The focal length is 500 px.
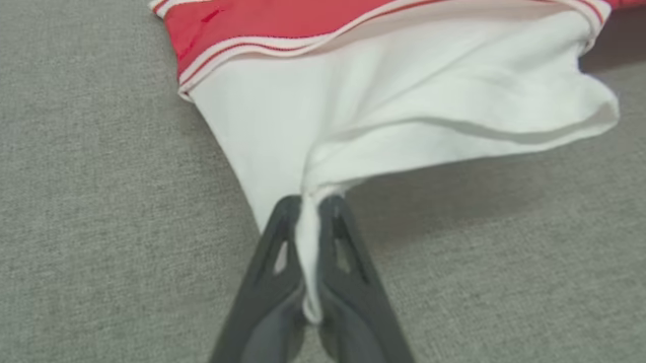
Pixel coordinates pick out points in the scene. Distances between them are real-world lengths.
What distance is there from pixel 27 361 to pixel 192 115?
0.102m

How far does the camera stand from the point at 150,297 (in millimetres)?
146

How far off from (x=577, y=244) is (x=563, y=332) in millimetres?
32

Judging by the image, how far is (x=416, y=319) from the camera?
0.147 meters

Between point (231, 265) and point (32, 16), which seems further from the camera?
point (32, 16)

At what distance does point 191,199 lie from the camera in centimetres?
16.8

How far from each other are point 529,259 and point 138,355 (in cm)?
12.1

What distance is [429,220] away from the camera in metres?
0.167

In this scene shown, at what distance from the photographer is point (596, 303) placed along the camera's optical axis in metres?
0.151

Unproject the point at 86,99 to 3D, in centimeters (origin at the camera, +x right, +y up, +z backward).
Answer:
(-9.7, 3.4, -19.8)

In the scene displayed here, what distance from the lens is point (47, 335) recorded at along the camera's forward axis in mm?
138

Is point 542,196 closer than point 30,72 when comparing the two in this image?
Yes

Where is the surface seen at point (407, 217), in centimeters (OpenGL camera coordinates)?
(2.8, -1.2, -16.7)

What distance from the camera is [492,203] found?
0.565 feet

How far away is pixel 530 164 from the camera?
18.3 centimetres

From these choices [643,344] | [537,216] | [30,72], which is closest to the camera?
[643,344]

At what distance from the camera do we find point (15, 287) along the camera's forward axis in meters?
0.147

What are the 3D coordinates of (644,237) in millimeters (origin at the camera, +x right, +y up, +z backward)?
(105, -18, -166)

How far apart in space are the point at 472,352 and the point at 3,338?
13.4cm

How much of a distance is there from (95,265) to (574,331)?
14.5cm

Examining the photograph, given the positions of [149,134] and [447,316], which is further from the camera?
[149,134]

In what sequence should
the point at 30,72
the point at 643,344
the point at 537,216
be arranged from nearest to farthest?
the point at 643,344 < the point at 537,216 < the point at 30,72
